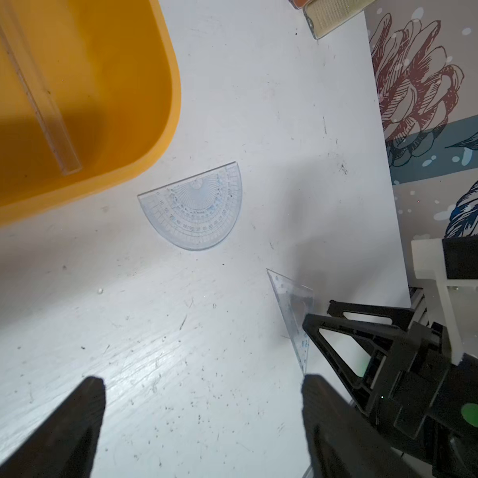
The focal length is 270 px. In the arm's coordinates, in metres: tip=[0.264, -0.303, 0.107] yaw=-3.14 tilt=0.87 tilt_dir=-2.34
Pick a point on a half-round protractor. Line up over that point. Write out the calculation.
Half-round protractor: at (191, 210)
Spot straight below the gripper: (108, 334)
Gap right in the image: about 0.062 m
Gap up in the image: about 0.082 m
Image right, in the arm's axes = (cos(yaw), sin(yaw)) = (cos(-3.14), sin(-3.14)) = (-1.000, -0.002)
Image up, in the arm's axes = (-sin(yaw), cos(yaw)) = (0.002, -1.000)
Move = gap right * image right + gap up * image up = 0.062 * (-1.000, -0.002) + 0.082 * (0.002, -1.000) = (-0.062, -0.082) m
Goal = tip + move = (0.264, -0.303) + (-0.062, -0.082) = (0.202, -0.385) m
Length of the move = sqrt((-0.062)^2 + (-0.082)^2) = 0.103 m
Lined up already (within 0.02 m)? 0.103 >= 0.02, so no
